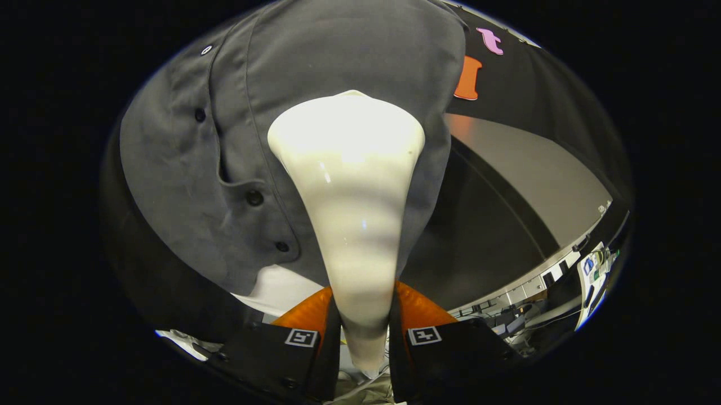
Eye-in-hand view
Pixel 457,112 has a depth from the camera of 711mm.
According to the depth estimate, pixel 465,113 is 713mm from the camera.
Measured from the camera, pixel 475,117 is 725mm away.
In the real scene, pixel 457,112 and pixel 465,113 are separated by 54mm, point to point.
